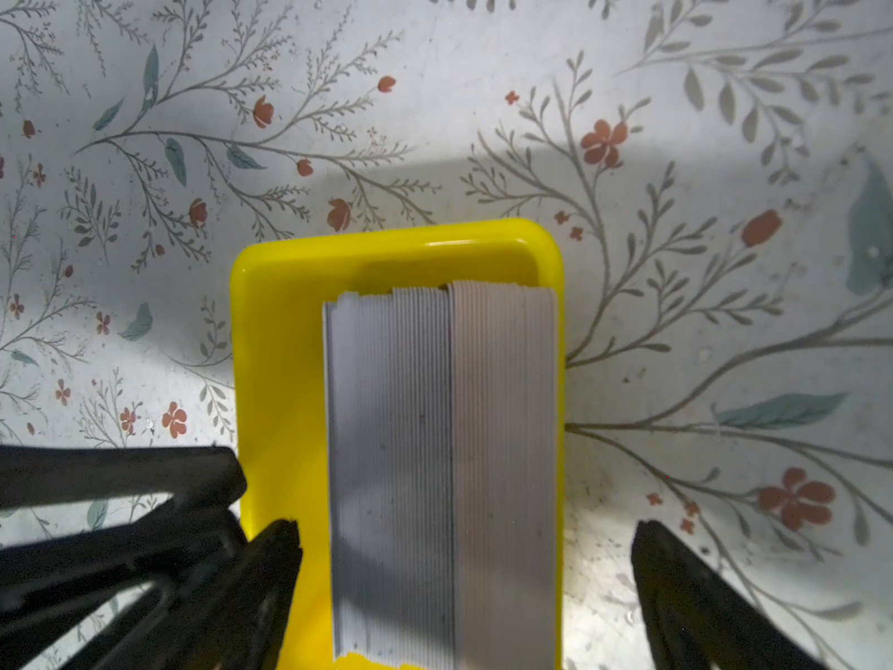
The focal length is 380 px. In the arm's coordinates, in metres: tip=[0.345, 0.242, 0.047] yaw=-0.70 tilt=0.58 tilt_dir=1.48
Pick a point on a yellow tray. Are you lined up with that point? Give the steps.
Yellow tray: at (283, 496)
Where the gripper would land: (464, 541)
Offset right in the image ≈ -0.057 m
Offset up in the image ≈ 0.003 m
Image right, in the arm's axes = (cos(yaw), sin(yaw)) = (cos(-0.70), sin(-0.70)) = (0.765, -0.644)
Image up, in the arm's axes = (-sin(yaw), cos(yaw)) = (0.644, 0.765)
Move = offset right · image right + offset up · image up = -0.057 · (0.765, -0.644) + 0.003 · (0.644, 0.765) = (-0.042, 0.039) m
New position = tip + move = (0.345, 0.242) + (-0.042, 0.039) = (0.303, 0.281) m
Length of the move = √((-0.042)² + 0.039²) = 0.057 m
Lined up (within 0.02 m)? 0.057 ≥ 0.02, so no
